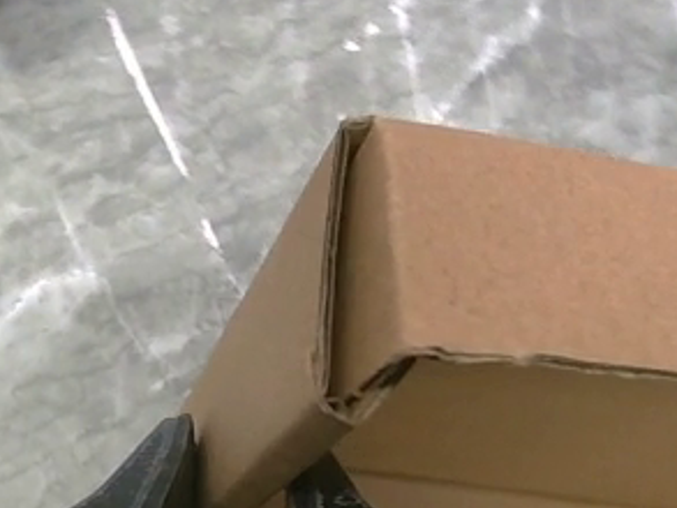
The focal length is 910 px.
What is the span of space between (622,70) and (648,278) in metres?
0.245

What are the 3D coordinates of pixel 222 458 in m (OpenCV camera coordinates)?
(-0.017, 0.030, 0.128)

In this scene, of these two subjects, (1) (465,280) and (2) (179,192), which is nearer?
(1) (465,280)

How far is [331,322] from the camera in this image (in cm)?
9.3

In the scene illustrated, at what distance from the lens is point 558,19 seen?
0.324 m

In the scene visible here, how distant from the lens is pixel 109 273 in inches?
9.32

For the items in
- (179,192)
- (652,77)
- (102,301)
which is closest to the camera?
(102,301)

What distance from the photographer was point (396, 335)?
0.081 metres

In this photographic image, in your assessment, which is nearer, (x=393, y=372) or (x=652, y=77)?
(x=393, y=372)

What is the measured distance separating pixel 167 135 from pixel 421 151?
17.9 centimetres

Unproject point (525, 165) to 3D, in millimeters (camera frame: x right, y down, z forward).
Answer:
(19, -9, 97)

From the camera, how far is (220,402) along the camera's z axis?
136mm

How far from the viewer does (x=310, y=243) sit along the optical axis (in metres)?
0.101

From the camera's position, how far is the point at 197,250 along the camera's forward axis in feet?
0.808

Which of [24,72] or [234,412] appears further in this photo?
[24,72]

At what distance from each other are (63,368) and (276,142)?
3.66 inches

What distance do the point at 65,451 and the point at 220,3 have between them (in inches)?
5.95

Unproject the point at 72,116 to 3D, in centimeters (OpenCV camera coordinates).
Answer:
(-7.6, -3.9, 25.7)

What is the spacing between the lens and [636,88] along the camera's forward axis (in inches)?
12.51

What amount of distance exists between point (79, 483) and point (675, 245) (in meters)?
0.158

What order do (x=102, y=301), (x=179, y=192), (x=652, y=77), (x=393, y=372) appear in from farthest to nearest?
(x=652, y=77) > (x=179, y=192) > (x=102, y=301) > (x=393, y=372)

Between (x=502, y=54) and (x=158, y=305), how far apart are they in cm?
14.8

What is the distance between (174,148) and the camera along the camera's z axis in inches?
10.24
